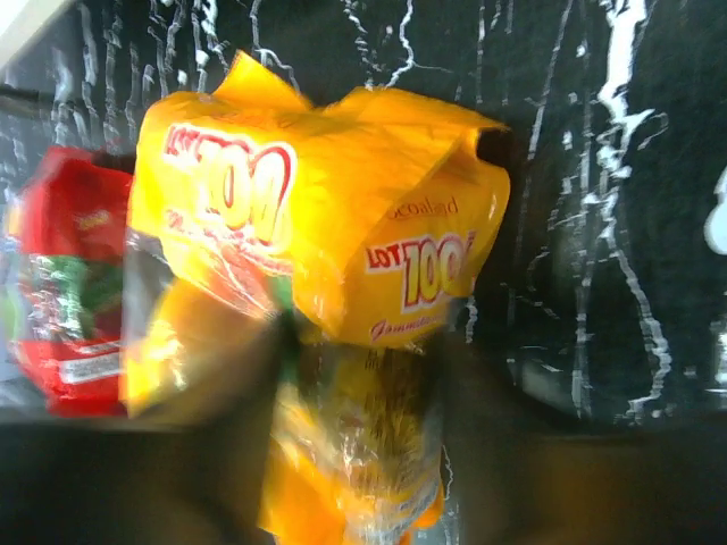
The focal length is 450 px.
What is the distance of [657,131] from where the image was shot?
12.1cm

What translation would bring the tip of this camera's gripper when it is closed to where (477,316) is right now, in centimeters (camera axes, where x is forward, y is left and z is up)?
(1.0, -4.1, 0.5)

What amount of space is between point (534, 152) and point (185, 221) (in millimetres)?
112

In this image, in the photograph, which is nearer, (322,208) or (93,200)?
(322,208)

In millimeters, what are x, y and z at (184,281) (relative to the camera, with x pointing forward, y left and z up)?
(143, 59, -1)

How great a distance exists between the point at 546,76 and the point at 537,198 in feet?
0.12

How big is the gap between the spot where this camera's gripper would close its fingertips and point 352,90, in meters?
0.10

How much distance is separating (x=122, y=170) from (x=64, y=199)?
0.05m

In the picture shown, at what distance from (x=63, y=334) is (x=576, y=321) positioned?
0.26 m

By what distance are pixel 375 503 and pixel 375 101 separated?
0.12 metres

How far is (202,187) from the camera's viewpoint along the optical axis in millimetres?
132

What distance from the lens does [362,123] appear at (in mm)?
124

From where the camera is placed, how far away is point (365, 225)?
0.10 metres

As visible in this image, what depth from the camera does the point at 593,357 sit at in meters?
0.14

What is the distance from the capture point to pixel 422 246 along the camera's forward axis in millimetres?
107

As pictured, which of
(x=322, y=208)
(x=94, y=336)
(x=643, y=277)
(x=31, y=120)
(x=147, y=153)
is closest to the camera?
(x=322, y=208)

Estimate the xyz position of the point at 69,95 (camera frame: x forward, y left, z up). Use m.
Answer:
(0.344, 0.233, 0.142)

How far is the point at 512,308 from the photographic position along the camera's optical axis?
0.496ft

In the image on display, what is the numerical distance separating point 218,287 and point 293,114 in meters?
0.06

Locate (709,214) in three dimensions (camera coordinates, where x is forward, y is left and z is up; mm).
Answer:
(116, -90, 17)

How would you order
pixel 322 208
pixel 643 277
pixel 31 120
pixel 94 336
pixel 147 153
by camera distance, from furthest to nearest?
pixel 31 120, pixel 94 336, pixel 147 153, pixel 643 277, pixel 322 208

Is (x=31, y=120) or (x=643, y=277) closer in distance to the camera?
(x=643, y=277)

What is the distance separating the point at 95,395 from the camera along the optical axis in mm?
259

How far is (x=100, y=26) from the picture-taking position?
0.30 metres

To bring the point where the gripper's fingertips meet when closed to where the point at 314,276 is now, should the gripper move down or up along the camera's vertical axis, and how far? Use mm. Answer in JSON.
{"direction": "up", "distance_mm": 20}

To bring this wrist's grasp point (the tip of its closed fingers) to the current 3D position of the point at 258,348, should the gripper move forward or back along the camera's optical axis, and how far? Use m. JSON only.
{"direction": "back", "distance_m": 0.045}

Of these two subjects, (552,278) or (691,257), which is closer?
(691,257)
